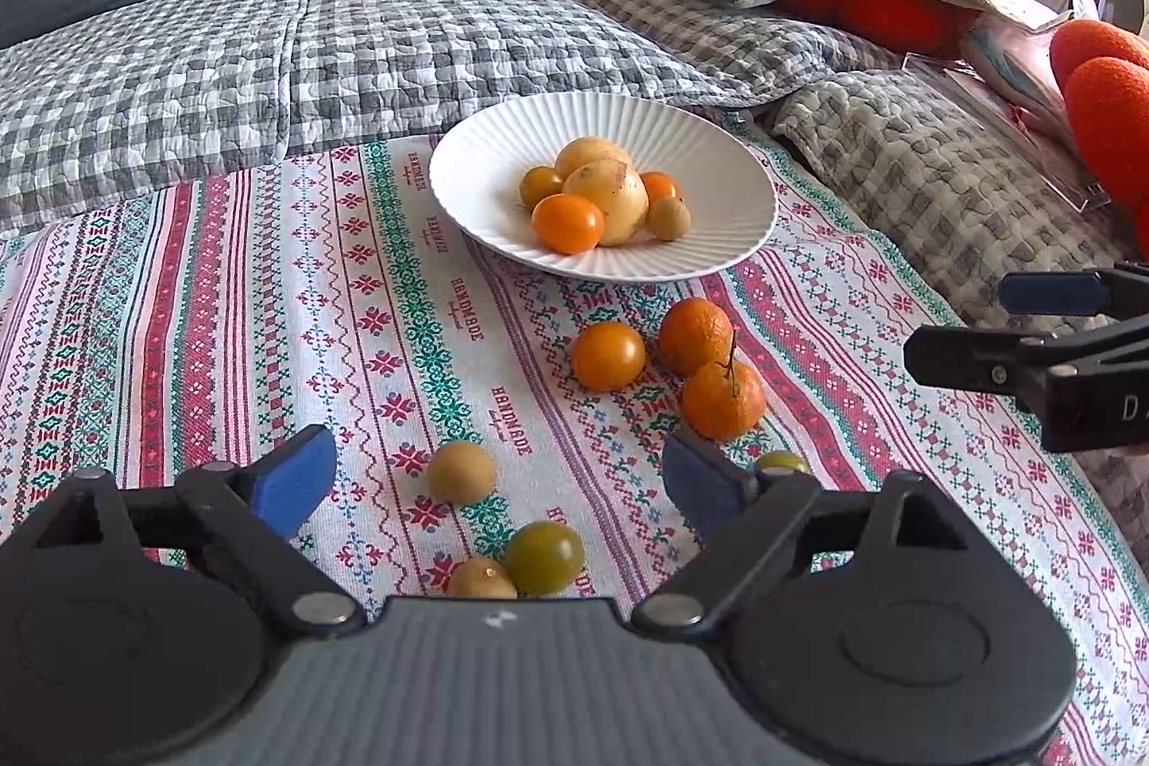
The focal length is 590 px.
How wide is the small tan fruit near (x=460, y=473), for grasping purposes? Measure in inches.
1.2 inches
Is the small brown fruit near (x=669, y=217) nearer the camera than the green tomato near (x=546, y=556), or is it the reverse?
The green tomato
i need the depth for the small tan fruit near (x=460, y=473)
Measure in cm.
22.7 centimeters
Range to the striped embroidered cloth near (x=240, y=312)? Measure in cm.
30.8 centimeters
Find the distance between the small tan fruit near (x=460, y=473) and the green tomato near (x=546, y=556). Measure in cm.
4.9 centimeters
